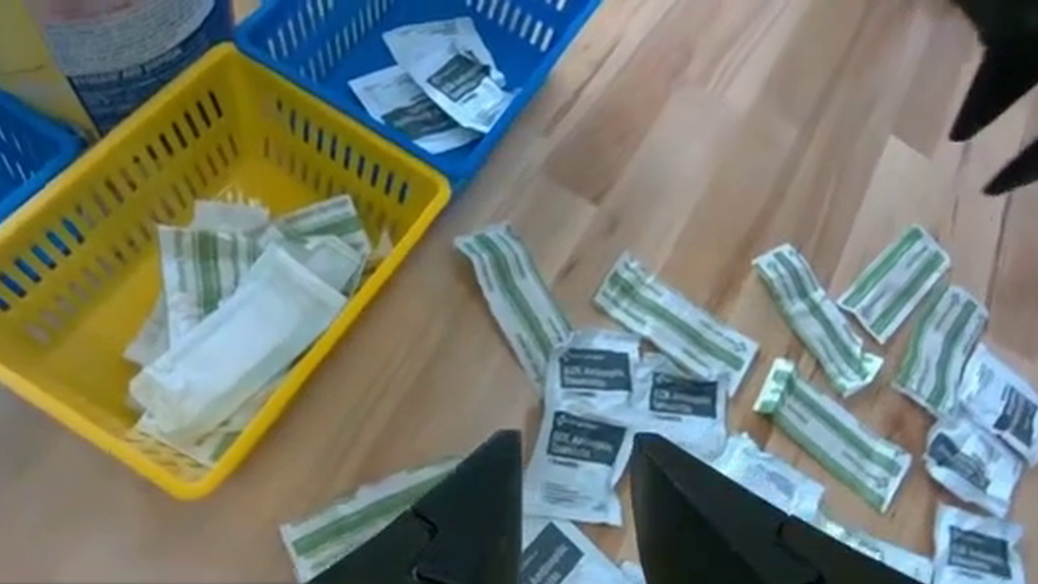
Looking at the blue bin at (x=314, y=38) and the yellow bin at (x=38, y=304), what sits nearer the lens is the yellow bin.
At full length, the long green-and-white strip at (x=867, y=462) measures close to 3.3 inches.
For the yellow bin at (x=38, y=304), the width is 5.9 inches.
